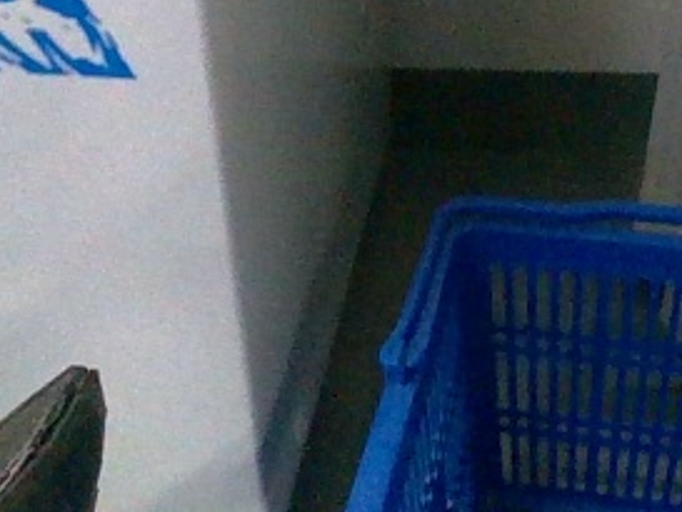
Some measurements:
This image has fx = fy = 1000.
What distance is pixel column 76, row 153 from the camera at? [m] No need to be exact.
Approximately 0.48 m.
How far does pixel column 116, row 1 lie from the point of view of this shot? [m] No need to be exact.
Depth: 0.43 m.
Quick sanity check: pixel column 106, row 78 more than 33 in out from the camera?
no
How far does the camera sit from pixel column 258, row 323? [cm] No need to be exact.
Pixel column 258, row 323 sits about 58 cm away.
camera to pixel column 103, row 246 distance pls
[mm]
Around 507 mm.
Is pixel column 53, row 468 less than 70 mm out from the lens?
no
